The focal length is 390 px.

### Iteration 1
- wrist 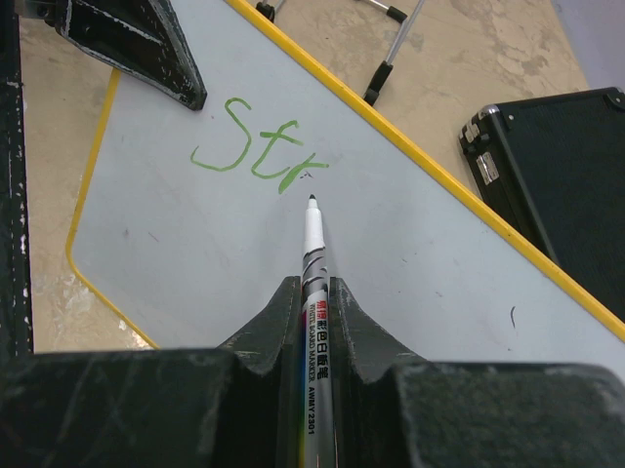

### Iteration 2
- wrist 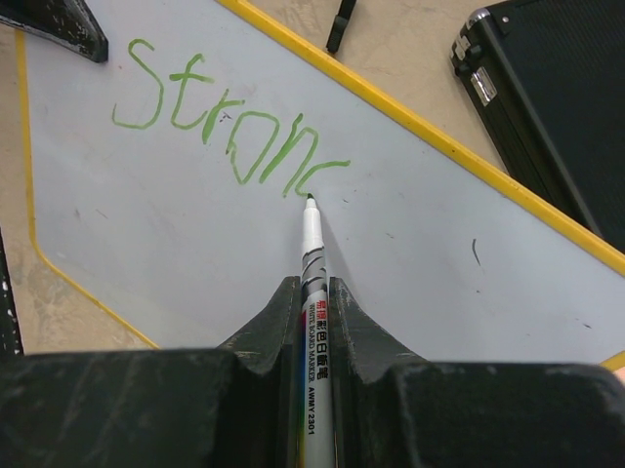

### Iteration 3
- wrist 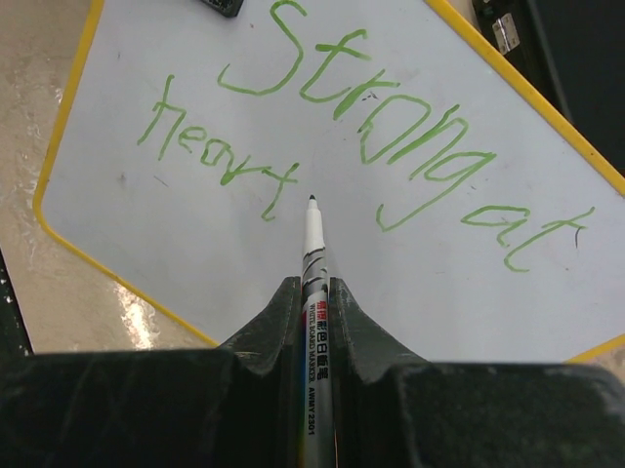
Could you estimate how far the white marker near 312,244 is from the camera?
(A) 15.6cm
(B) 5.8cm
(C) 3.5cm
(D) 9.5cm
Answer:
(A) 15.6cm
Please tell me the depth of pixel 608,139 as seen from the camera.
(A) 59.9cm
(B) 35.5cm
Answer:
(B) 35.5cm
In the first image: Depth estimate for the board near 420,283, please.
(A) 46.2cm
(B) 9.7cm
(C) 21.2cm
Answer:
(C) 21.2cm
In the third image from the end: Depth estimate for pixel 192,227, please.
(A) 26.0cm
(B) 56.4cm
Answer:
(A) 26.0cm
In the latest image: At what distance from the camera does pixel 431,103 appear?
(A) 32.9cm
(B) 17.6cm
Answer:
(B) 17.6cm
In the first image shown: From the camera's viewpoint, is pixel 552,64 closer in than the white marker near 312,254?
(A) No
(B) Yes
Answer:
(A) No
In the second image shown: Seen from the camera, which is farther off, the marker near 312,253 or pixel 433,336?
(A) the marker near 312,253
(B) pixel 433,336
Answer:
(B) pixel 433,336
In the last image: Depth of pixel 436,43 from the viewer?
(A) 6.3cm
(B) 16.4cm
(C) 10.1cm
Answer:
(B) 16.4cm
